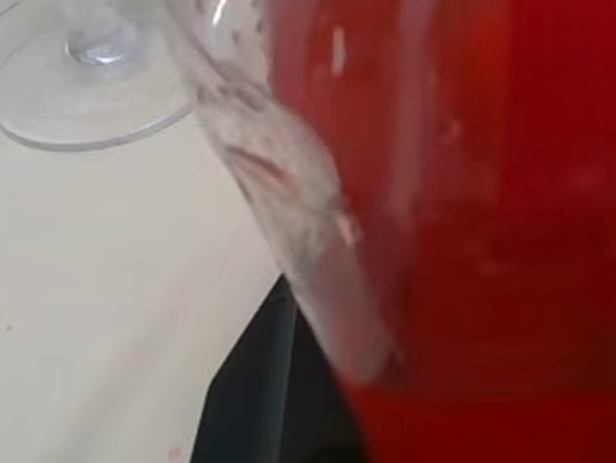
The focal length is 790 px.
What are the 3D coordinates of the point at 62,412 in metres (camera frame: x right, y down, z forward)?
(-0.049, 0.036, 0.170)

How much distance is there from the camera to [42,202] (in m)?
0.215

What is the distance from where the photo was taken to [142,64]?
0.772 feet

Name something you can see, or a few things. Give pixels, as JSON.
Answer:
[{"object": "translucent red-pink drink", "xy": [549, 248]}]

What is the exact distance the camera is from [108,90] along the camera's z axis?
0.766ft

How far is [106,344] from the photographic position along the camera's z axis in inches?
7.08

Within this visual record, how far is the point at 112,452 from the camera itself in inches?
6.42

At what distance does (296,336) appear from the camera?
73 millimetres

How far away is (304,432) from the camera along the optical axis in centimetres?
6.5

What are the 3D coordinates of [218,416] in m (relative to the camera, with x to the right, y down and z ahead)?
(-0.007, 0.015, 0.068)

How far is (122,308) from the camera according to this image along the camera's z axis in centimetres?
18.6
